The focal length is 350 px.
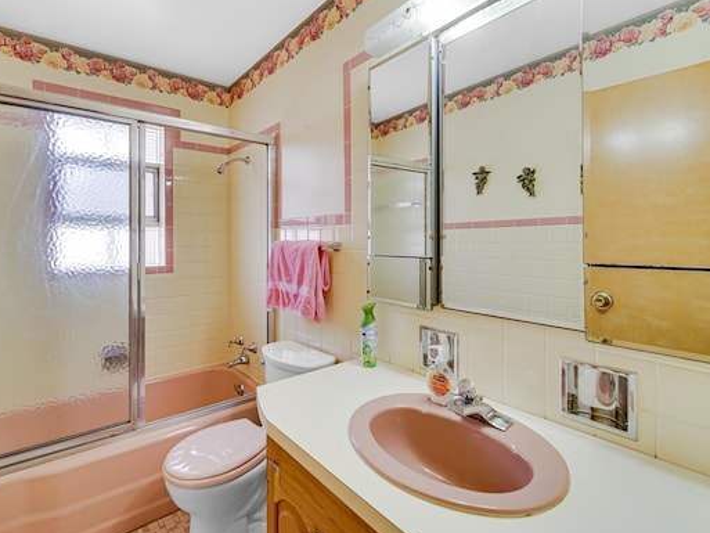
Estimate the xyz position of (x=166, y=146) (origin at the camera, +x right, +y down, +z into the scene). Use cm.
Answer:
(-123, -78, 216)

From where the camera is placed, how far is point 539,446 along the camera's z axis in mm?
802

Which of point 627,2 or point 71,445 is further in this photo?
point 71,445

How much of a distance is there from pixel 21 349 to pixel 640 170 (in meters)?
2.16

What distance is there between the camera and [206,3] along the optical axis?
5.21 feet

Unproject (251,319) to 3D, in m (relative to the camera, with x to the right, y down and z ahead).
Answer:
(-0.71, 0.35, 2.30)

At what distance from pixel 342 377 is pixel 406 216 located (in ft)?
2.00

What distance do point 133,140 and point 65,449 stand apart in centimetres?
141

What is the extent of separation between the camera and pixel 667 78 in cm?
72

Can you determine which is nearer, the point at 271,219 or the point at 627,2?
the point at 627,2

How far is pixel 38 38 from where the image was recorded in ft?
5.94

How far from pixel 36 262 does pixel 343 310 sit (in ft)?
4.34

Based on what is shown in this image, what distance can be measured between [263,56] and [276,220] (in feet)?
3.33

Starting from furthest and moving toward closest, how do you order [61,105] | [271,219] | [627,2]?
[271,219] > [61,105] > [627,2]

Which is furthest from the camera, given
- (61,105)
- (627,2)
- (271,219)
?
(271,219)

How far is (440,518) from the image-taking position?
1.97ft

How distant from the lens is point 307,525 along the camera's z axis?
2.65 ft

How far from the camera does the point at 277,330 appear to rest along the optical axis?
6.85 feet

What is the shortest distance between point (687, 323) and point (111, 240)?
1968mm

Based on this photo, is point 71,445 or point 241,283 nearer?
point 71,445

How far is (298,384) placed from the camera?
3.69 feet

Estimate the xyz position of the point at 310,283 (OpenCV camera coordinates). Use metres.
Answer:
(-0.21, 0.08, 1.60)

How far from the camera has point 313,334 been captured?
176cm
